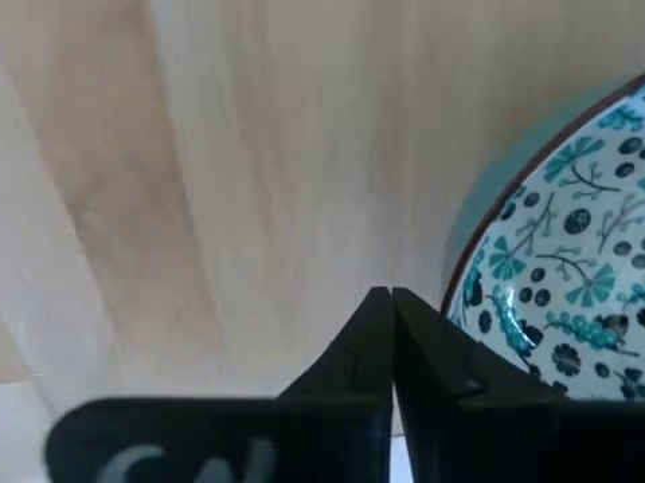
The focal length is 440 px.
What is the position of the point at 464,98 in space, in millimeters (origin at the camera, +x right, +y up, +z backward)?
(47, 47, -140)

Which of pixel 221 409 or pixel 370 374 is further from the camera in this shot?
pixel 370 374

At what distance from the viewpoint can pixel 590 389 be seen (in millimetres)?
147

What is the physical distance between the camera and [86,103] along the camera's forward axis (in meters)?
0.133

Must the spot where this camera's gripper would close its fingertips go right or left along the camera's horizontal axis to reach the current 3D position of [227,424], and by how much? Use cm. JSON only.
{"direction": "left", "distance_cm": 2.3}

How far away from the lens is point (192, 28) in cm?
12.1

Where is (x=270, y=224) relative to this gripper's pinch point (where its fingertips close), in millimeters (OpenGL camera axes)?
(-34, 23, -45)

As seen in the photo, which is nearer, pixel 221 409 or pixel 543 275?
pixel 221 409

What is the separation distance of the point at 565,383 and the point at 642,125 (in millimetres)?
88

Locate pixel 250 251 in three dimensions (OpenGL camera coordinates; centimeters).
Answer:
(-2.5, -0.4, -15.7)

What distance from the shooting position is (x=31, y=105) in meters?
0.132

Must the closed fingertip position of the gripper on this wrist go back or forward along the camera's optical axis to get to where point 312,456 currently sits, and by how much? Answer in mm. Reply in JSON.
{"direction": "back", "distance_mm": 73}

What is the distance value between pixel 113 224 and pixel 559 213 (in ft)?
0.485

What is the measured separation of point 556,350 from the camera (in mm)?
149

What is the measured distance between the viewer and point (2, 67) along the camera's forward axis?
128 millimetres

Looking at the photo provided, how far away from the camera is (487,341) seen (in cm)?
14.3

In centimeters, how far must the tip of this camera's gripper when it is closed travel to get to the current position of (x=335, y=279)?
6.1

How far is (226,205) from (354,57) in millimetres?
63

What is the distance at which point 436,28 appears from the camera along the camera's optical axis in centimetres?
12.8

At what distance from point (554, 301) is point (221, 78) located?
0.428 feet

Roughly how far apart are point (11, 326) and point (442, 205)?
16.4 centimetres

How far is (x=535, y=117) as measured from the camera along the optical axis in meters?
0.147

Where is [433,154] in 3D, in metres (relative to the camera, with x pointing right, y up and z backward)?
(0.038, 0.030, -0.148)

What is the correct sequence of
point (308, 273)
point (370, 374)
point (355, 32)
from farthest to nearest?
point (308, 273), point (355, 32), point (370, 374)

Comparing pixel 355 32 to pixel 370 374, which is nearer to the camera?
pixel 370 374

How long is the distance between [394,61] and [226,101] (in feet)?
0.172

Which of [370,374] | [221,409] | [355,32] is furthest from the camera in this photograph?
[355,32]
